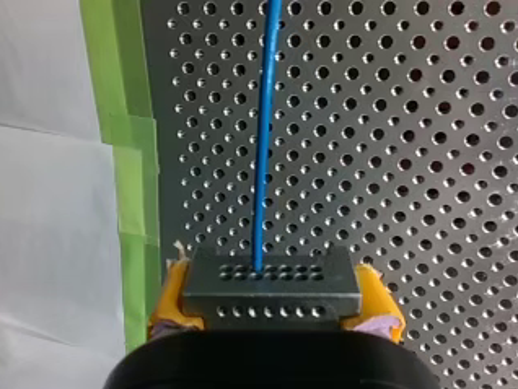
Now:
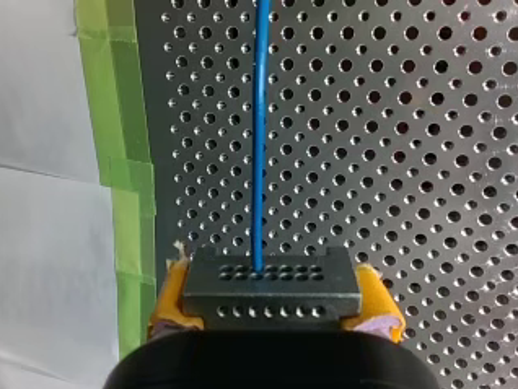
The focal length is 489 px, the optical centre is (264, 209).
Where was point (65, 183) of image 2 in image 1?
[65, 141]
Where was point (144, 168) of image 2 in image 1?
[146, 124]
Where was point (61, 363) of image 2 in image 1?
[65, 328]
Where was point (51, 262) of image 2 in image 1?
[53, 225]
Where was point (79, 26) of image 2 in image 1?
out of view
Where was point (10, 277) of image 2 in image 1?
[12, 240]
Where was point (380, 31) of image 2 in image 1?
out of view
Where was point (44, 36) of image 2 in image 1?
out of view
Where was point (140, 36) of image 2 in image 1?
out of view
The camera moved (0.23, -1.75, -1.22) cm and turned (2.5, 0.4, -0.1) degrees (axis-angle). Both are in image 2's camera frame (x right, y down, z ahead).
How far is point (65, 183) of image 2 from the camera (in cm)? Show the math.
Match in image 1: (65, 141)
Lens distortion: small
With the camera's turn undone = (65, 141) rotated by (-2.5, -0.4, 0.1) degrees = (62, 162)
Parallax in y = 162 − 183 = -21 px
Pixels from centre = 162 − 209 = -47 px
Depth = (focal length × move down − pixels from centre × move ahead) / parallax = (489 × (-1.75) − (-47) × (-1.22)) / (-21) = (-855.75 − 57.34) / (-21) = -913.09 / (-21) = 43.5 cm
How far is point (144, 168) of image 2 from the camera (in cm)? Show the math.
Match in image 1: (146, 124)
Lens distortion: small
With the camera's turn undone = (146, 124) rotated by (-2.5, -0.4, 0.1) degrees = (143, 145)
Parallax in y = 145 − 168 = -23 px
Pixels from centre = 145 − 209 = -64 px
Depth = (focal length × move down − pixels from centre × move ahead) / parallax = (489 × (-1.75) − (-64) × (-1.22)) / (-23) = (-855.75 − 78.08) / (-23) = -933.83 / (-23) = 40.6 cm
